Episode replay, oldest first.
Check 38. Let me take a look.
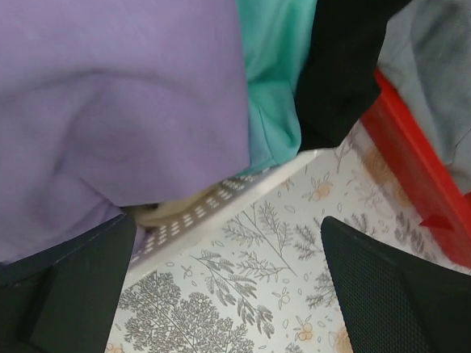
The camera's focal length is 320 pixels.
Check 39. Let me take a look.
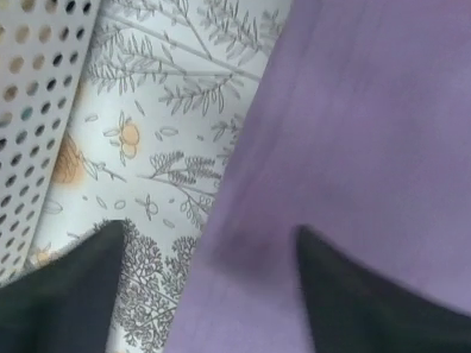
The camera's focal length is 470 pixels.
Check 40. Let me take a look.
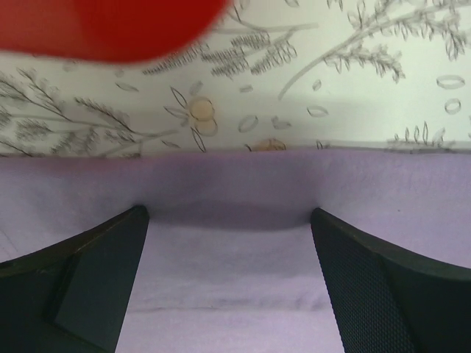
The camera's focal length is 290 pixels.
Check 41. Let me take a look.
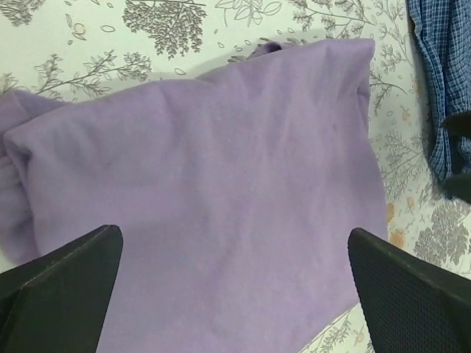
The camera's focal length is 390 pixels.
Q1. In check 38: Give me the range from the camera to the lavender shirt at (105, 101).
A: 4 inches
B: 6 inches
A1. B: 6 inches

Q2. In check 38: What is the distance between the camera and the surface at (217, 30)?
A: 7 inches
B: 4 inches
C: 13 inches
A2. A: 7 inches

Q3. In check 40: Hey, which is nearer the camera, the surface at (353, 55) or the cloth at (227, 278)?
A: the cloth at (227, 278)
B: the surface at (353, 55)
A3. B: the surface at (353, 55)

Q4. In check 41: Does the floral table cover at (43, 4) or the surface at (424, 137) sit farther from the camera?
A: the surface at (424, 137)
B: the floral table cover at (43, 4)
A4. A: the surface at (424, 137)

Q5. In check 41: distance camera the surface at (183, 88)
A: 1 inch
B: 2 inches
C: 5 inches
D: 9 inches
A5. D: 9 inches

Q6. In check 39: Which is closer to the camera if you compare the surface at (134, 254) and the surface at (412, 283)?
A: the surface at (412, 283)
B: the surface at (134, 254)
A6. A: the surface at (412, 283)

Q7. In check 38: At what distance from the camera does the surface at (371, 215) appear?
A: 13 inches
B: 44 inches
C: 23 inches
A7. A: 13 inches

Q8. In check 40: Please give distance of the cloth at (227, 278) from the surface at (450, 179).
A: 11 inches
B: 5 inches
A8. B: 5 inches

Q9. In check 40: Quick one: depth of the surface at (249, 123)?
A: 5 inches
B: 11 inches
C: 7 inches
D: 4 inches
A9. A: 5 inches

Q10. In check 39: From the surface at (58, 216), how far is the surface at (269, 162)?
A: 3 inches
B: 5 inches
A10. B: 5 inches

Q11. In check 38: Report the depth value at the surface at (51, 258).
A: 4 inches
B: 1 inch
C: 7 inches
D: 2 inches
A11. A: 4 inches

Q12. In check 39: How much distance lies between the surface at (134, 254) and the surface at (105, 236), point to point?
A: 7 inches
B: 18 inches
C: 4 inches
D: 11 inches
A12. C: 4 inches

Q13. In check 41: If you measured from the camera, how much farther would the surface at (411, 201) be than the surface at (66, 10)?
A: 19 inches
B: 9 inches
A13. B: 9 inches

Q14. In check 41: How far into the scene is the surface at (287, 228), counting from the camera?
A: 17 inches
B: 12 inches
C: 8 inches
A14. B: 12 inches

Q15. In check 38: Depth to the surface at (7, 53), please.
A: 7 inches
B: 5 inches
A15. B: 5 inches

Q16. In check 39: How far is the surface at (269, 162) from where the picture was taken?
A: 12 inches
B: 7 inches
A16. B: 7 inches

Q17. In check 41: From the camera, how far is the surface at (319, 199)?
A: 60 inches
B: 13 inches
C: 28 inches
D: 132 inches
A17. B: 13 inches

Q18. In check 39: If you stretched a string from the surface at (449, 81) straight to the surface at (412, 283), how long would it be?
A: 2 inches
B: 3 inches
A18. B: 3 inches

